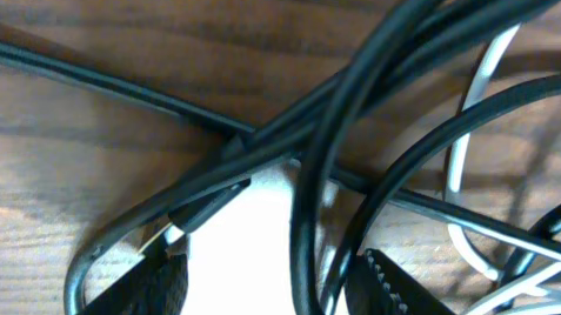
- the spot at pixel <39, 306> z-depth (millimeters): 103
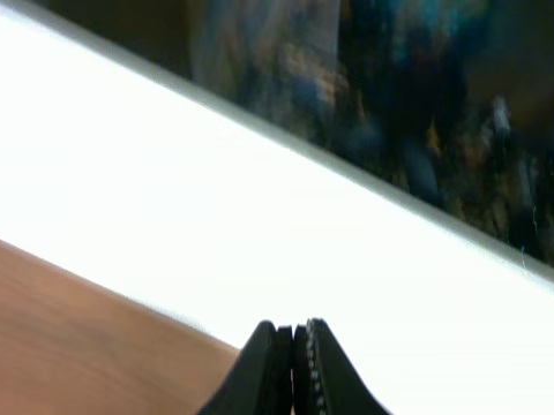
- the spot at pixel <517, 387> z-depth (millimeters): 631
